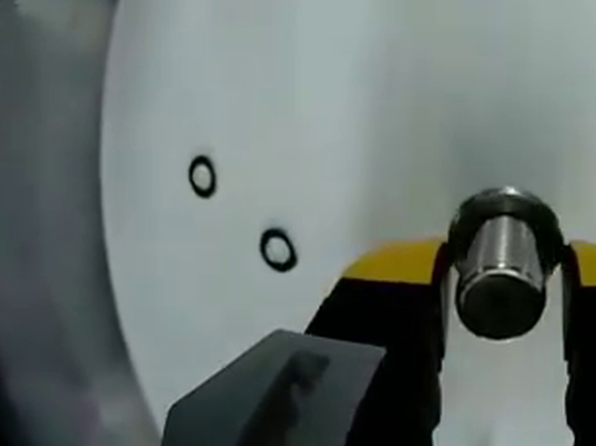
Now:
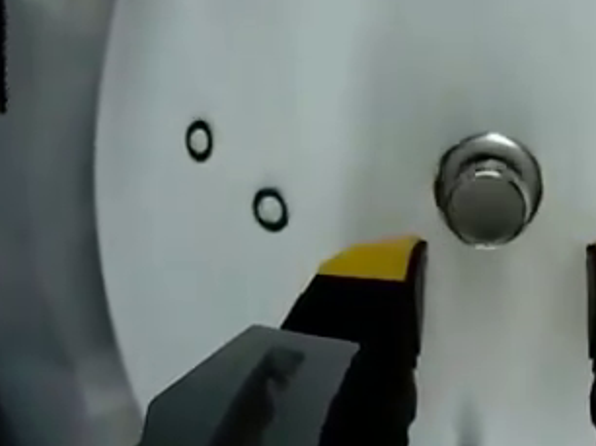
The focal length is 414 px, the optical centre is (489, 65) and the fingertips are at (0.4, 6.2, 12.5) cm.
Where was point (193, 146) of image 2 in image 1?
[196, 182]
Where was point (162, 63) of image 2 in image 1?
[160, 91]
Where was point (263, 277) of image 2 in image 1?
[273, 314]
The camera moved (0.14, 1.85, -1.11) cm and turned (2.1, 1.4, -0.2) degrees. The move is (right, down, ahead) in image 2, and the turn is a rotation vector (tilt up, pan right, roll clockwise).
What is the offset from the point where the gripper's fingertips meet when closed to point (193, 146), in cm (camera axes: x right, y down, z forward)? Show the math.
In image 1: (196, 182)
Lens distortion: too large to triangulate
Estimated depth ≈ 15.4 cm
Right of the camera ≈ -13.8 cm
Down from the camera ≈ 3.8 cm
From the fingertips = (right, down, depth) - fingertips = (-13.8, 3.8, 15.4) - (0.4, 6.2, 12.5) = (-14.2, -2.4, 2.9) cm
If I closed now, would that point be between the fingertips? no
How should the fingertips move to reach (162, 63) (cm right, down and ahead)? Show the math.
In image 1: (160, 91)
Lens distortion: too large to triangulate
Estimated depth ≈ 16.2 cm
Right of the camera ≈ -16.6 cm
Down from the camera ≈ -0.1 cm
From the fingertips = (right, down, depth) - fingertips = (-16.6, -0.1, 16.2) - (0.4, 6.2, 12.5) = (-17.0, -6.3, 3.7) cm
If I closed now, would that point be between the fingertips? no
